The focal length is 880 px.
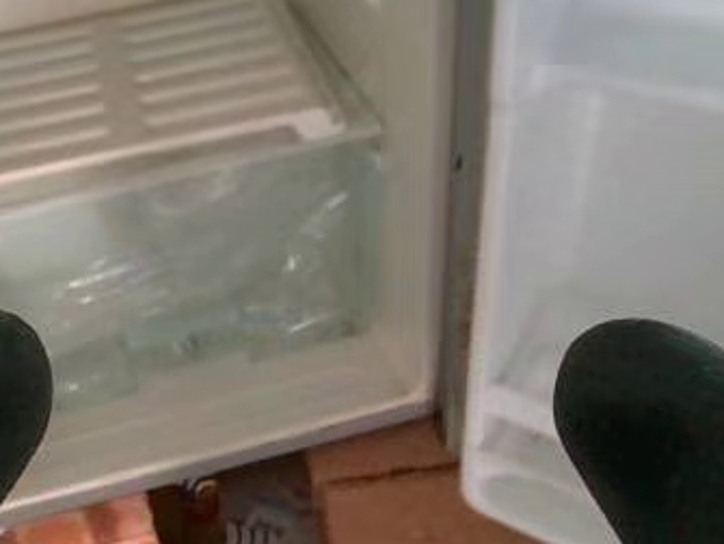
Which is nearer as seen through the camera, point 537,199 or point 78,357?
point 537,199

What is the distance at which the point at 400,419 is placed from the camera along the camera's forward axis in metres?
0.763

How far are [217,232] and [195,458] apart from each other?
0.617ft

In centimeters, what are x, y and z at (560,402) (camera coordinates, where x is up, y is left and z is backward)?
(-1.6, -2.3, -10.7)

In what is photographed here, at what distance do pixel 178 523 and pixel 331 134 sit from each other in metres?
0.453

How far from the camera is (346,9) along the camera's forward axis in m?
0.664

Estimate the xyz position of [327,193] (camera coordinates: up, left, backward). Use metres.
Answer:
(0.061, 0.029, -0.695)

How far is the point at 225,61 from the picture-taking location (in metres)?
0.697

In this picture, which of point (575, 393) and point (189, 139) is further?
point (189, 139)

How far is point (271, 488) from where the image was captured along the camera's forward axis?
940 millimetres

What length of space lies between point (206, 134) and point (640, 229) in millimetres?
293

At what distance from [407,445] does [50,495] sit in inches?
11.97

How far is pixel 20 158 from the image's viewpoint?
1.994 ft

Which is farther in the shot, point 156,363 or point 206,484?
point 206,484

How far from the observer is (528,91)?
0.432 meters

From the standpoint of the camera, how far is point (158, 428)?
72.7 centimetres

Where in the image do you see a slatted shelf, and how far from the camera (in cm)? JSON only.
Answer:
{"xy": [124, 89], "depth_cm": 67.0}

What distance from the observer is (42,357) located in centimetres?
10.0
